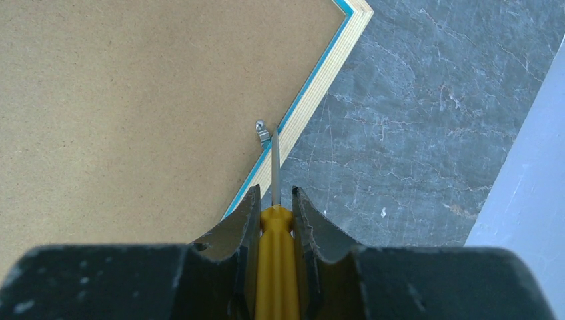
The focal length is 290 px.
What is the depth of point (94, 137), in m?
0.171
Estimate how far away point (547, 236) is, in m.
0.377
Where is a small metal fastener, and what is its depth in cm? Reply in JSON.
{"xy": [260, 125], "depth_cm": 21.4}
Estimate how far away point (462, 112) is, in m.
0.322
